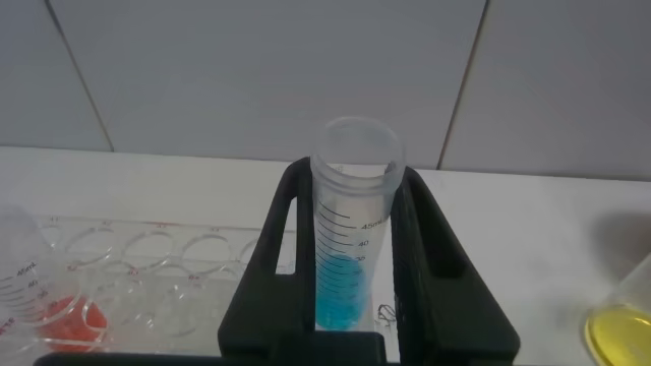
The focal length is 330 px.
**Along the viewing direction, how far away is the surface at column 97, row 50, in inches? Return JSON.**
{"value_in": 13.0}

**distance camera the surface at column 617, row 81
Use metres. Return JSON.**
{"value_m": 0.318}

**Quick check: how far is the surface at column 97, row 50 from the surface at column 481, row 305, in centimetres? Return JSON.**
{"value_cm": 40.4}

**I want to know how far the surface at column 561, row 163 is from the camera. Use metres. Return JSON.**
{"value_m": 0.378}

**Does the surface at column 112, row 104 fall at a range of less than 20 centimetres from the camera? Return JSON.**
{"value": false}

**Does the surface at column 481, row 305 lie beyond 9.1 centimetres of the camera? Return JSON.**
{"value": false}

